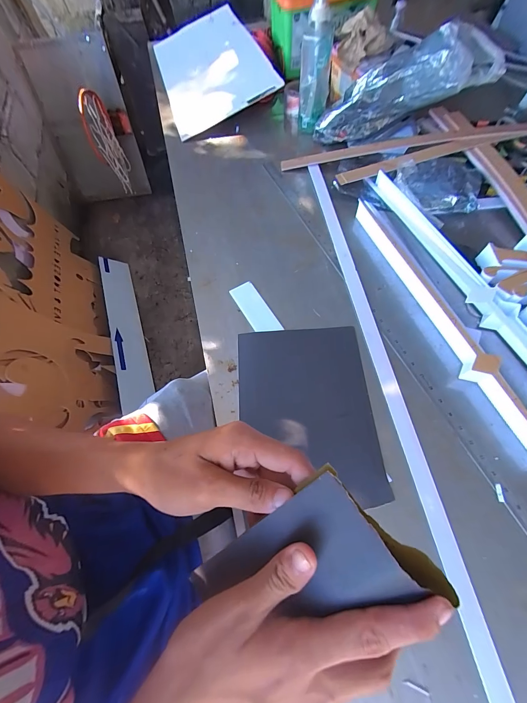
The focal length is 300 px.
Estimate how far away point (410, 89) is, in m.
0.661
